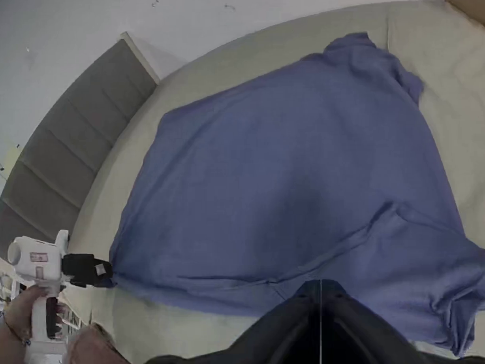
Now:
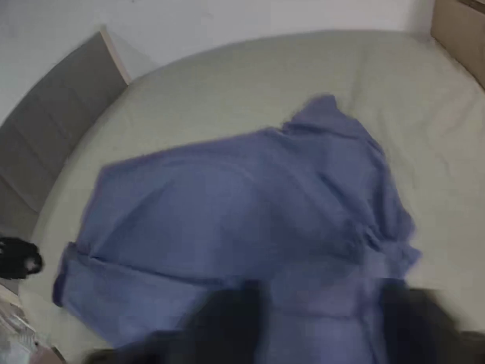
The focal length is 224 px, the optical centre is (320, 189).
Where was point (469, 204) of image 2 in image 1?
out of view
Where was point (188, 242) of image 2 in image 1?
[246, 184]
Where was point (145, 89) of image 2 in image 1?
[179, 81]
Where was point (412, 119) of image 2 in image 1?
[441, 66]
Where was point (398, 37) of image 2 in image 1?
[415, 4]
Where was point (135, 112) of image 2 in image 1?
[172, 100]
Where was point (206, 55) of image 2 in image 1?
[233, 43]
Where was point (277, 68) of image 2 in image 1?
[307, 42]
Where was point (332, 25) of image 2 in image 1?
[351, 1]
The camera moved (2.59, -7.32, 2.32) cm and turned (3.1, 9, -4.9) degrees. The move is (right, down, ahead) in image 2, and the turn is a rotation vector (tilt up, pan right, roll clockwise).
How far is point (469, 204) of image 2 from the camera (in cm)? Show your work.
Match in image 1: out of view, so can't triangulate
Estimated depth ≈ 27.9 cm
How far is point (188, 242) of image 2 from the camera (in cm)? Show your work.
Match in image 1: (246, 184)
Lens distortion: too large to triangulate
Estimated depth ≈ 26.5 cm
